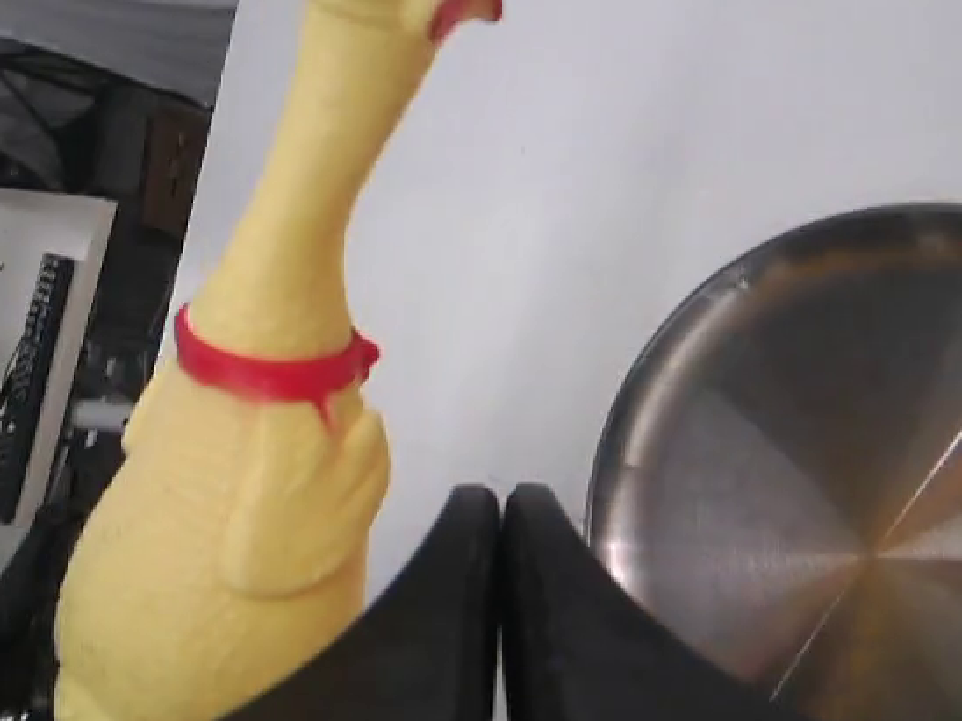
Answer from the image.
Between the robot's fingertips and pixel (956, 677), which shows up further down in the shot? pixel (956, 677)
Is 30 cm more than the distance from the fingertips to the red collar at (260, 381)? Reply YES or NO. YES
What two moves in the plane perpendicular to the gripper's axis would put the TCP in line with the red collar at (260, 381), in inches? left 2.7 in and down 1.0 in
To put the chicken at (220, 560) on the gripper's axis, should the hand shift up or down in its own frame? down
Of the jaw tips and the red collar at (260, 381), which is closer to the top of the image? the red collar at (260, 381)
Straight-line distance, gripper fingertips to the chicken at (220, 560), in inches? ~7.0 in
